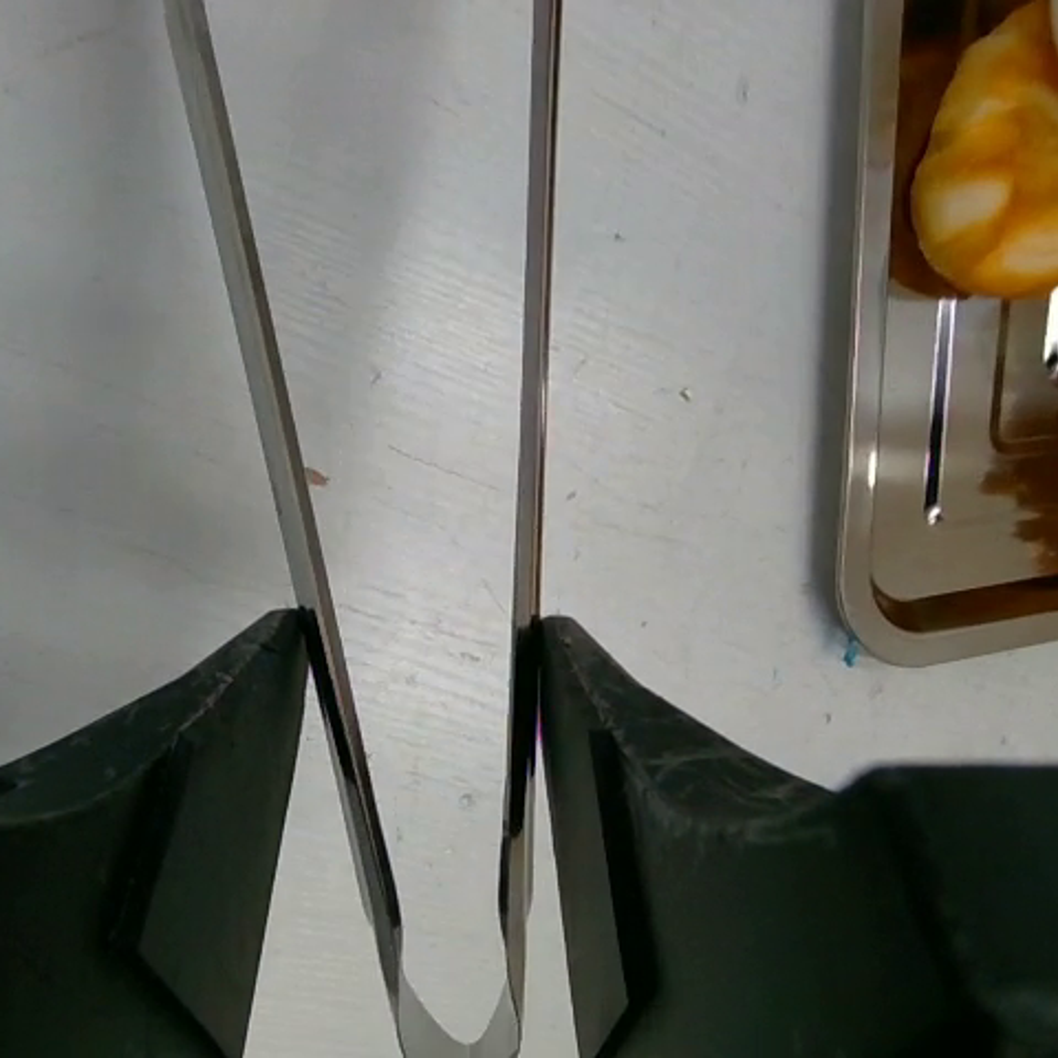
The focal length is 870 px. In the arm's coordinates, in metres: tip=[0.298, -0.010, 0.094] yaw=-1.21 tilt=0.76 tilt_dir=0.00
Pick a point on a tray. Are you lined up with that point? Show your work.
Tray: pixel (984, 402)
Spot straight below the gripper: (335, 547)
Gap right in the image ≈ 0.208 m
Gap up in the image ≈ 0.036 m
Image right, in the arm's axes = (cos(yaw), sin(yaw)) = (cos(-1.21), sin(-1.21)) = (0.353, -0.936)
Image up, in the arm's axes = (-sin(yaw), cos(yaw)) = (0.936, 0.353)
Move = gap right × image right + gap up × image up = 0.208 × (0.353, -0.936) + 0.036 × (0.936, 0.353) = (0.107, -0.182) m
Target = tip + move = (0.298, -0.010) + (0.107, -0.182) = (0.405, -0.192) m
Distance to move = √(0.107² + (-0.182)²) = 0.211 m
Lined up (within 0.02 m)? 0.211 ≥ 0.02, so no
